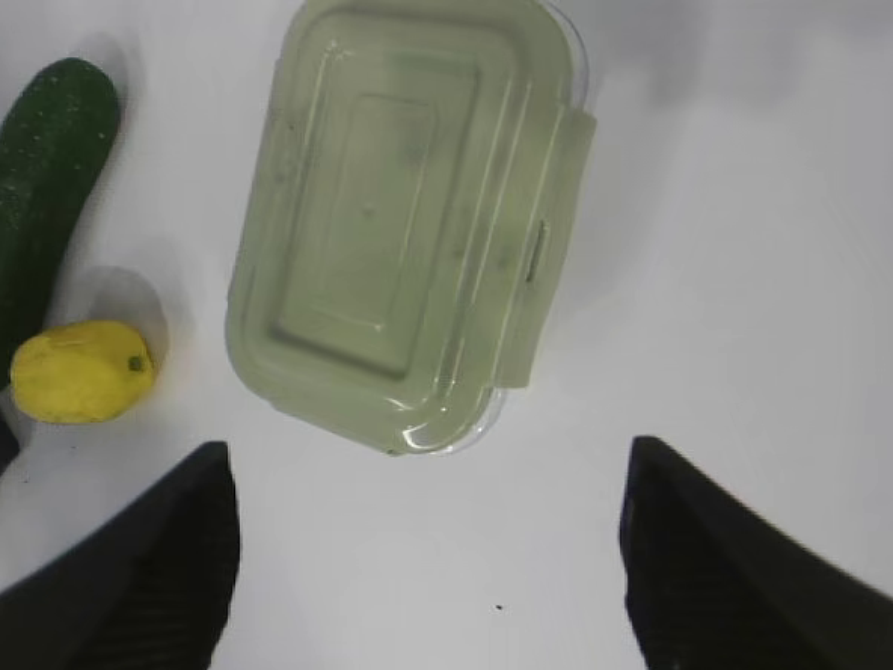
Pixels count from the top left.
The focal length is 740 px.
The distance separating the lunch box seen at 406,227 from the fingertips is 0.11 metres.
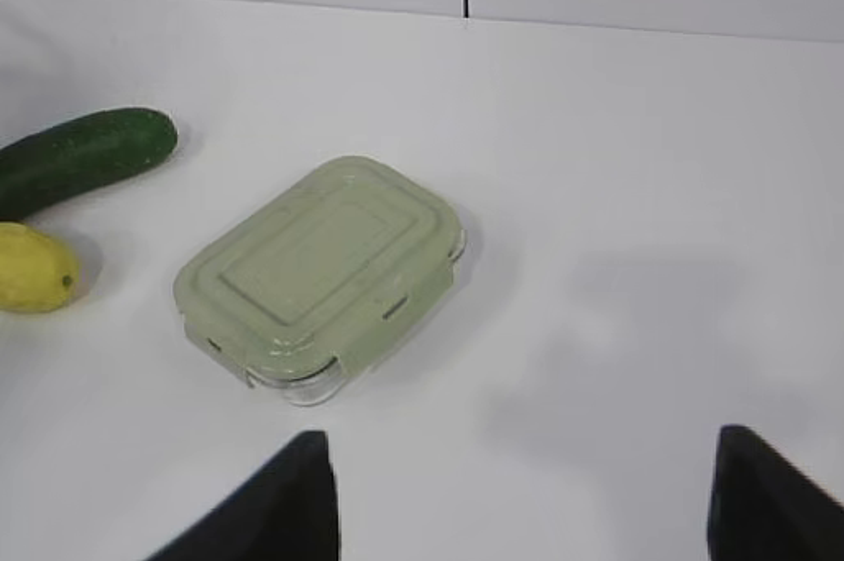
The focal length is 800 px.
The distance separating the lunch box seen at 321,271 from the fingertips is 0.32 metres.
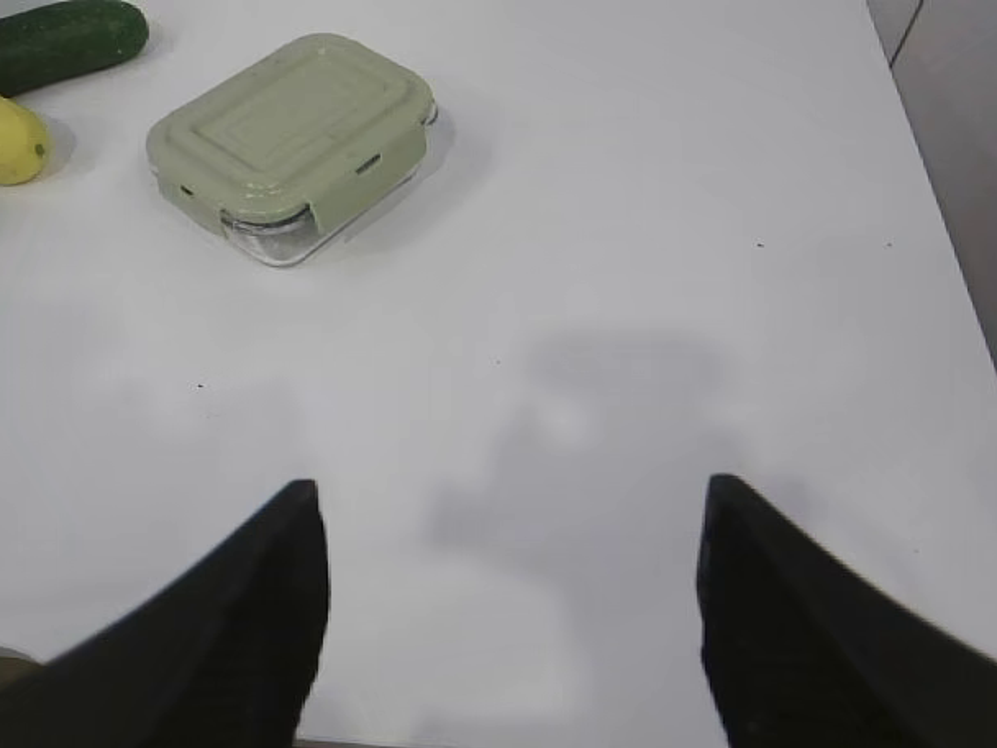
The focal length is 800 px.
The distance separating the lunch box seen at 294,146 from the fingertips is 0.34 metres.
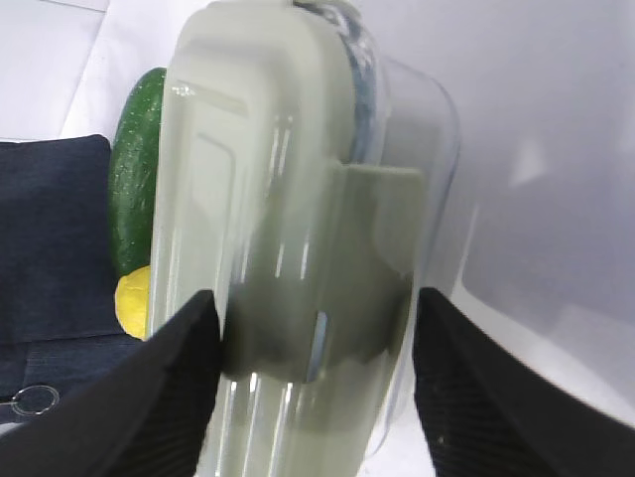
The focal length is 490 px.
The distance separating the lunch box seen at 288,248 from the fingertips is 0.03 metres.
